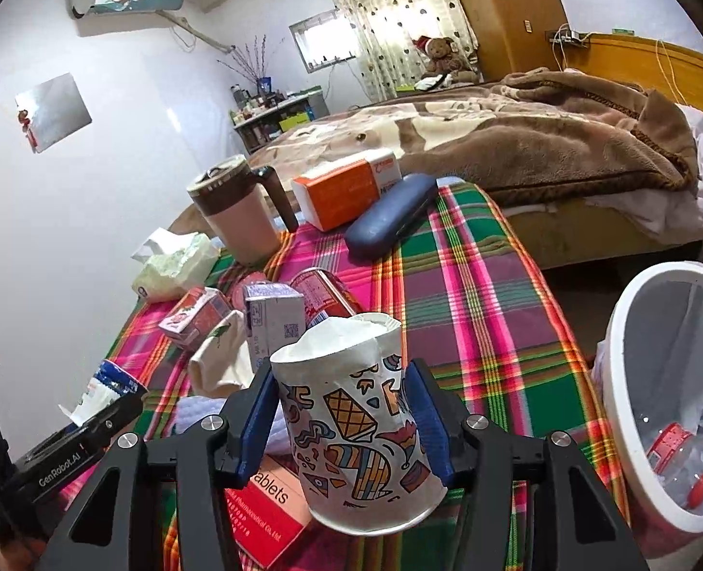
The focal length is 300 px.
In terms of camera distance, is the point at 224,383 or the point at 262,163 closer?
the point at 224,383

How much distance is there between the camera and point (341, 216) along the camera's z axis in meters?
0.36

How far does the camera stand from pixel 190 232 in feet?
2.31

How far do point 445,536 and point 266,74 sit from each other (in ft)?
9.86

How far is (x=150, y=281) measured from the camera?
36.9cm

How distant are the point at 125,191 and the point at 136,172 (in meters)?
0.14

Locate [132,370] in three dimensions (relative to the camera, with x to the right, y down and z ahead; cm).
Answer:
(-27.8, 10.7, 29.2)

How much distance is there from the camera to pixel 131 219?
3.964 ft

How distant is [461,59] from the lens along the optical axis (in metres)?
1.77

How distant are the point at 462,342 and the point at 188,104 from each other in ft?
7.57

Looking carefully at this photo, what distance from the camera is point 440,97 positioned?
135.5 cm

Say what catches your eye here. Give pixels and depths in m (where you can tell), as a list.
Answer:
- blue case (391,218): 0.309 m
- crumpled patterned paper cup (362,435): 0.088 m
- orange-and-white box (348,189): 0.350 m
- white trash bin (637,358)

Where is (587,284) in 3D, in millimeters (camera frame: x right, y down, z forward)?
(721, -9, 698)

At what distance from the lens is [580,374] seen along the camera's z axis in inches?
5.57

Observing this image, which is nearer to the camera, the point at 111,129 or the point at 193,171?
the point at 111,129

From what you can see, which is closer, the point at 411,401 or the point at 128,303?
the point at 411,401

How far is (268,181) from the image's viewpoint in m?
0.32
